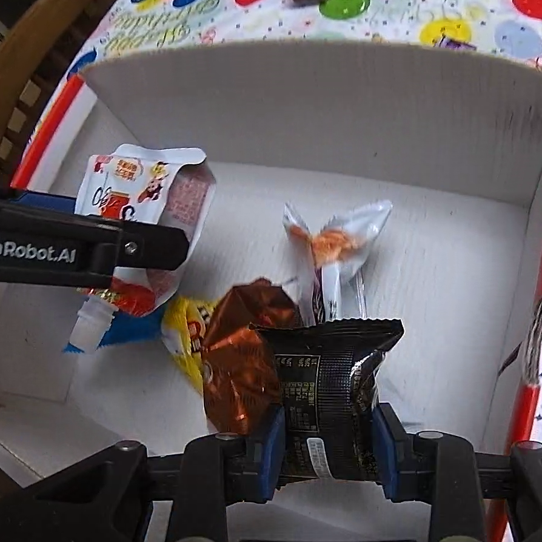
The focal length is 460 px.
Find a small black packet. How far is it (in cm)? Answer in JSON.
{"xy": [327, 363], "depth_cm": 12.7}
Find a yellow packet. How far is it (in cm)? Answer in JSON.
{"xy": [186, 319], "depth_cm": 25.9}
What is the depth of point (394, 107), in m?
0.204
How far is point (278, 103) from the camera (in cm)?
22.7
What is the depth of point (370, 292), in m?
0.254
